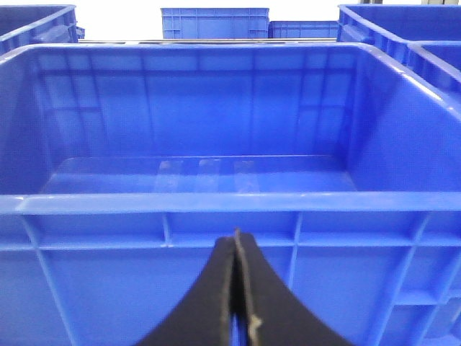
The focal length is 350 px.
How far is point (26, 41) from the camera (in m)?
0.49
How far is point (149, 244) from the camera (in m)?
0.18
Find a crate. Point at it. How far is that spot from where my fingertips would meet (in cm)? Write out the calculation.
Where the fingertips would meet: at (235, 261), depth ≈ 11.7 cm
Crate: at (183, 23), depth ≈ 115.6 cm
Ahead = object depth - fingertip depth = 115.6 - 11.7 = 103.9 cm
Right of the fingertips ≈ -16.4 cm
Down from the fingertips ≈ -49.5 cm
Straight-line distance = √(ahead² + right² + down²) = √(103.9² + (-16.4)² + (-49.5)²) = 116.3 cm
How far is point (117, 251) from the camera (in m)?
0.19
